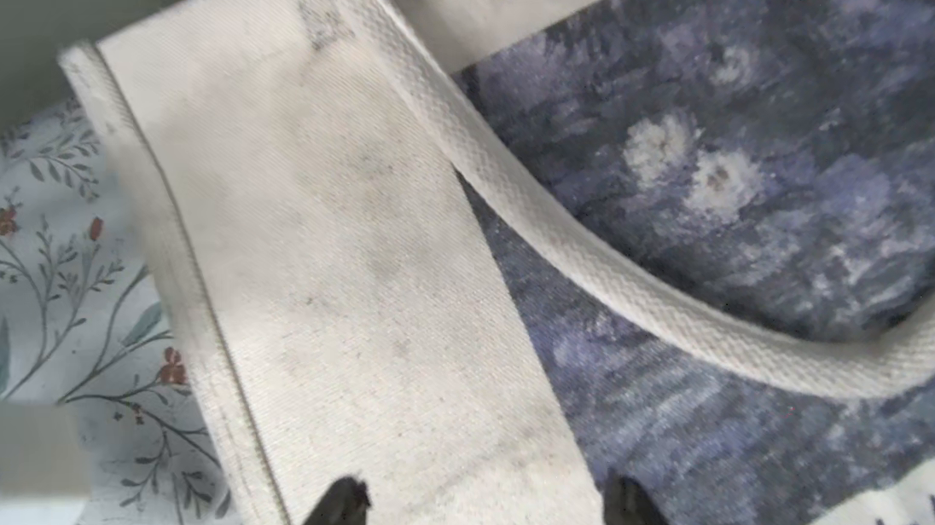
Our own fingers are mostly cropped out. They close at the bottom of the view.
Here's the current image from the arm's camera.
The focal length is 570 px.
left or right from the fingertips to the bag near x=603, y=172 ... right
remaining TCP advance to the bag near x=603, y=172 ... 10.2 centimeters
